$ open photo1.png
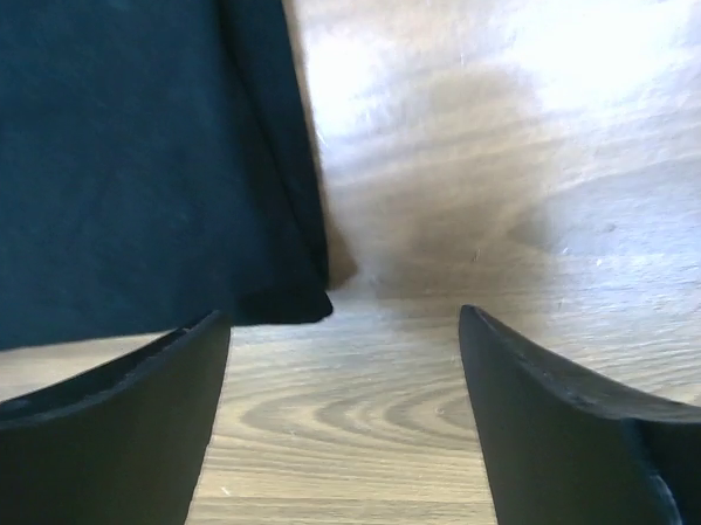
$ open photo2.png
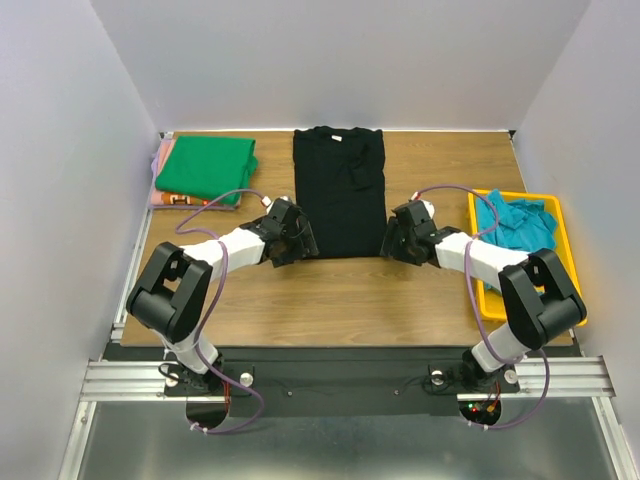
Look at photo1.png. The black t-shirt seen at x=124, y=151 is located 4.2 in from the end effector's fingertips.
